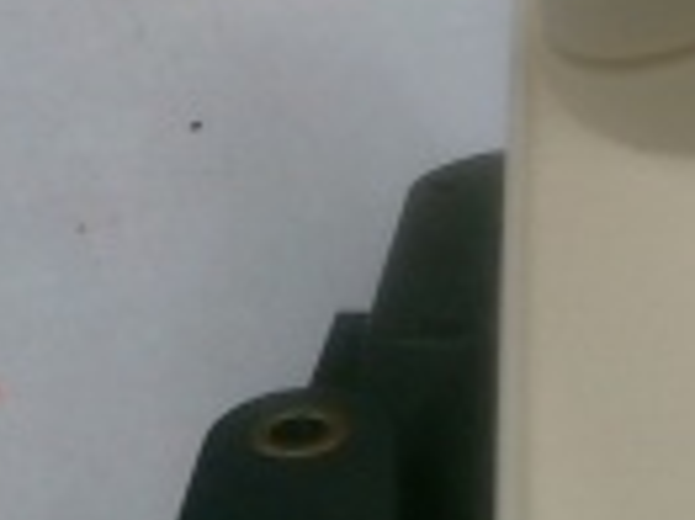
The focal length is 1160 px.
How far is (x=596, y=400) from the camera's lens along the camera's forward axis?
0.077 m

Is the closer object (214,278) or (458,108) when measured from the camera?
(214,278)

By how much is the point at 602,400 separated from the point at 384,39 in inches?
6.63

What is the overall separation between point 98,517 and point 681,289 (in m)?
0.109

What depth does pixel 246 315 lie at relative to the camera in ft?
0.625

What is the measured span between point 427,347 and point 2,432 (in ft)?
0.368

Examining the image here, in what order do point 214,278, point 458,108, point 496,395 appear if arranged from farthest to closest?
1. point 458,108
2. point 214,278
3. point 496,395

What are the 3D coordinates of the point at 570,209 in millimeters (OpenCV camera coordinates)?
(17, -4, 87)

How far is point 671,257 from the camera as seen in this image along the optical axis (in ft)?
0.273

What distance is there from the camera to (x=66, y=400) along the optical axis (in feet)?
0.597

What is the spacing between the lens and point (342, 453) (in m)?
0.072

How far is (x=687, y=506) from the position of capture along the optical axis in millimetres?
71

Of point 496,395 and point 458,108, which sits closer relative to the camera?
point 496,395

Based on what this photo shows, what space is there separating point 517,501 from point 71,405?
4.69 inches

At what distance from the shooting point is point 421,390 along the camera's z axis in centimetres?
8.1

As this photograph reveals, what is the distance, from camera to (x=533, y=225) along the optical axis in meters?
0.087

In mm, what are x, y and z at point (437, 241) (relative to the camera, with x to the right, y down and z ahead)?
(8, -2, 94)

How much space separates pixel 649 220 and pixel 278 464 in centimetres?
3.4

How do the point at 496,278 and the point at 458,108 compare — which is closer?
the point at 496,278

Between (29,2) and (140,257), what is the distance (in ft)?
0.252

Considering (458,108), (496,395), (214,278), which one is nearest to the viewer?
(496,395)

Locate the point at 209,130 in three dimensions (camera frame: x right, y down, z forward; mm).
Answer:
(-24, -24, 220)

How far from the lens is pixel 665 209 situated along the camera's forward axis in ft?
0.282
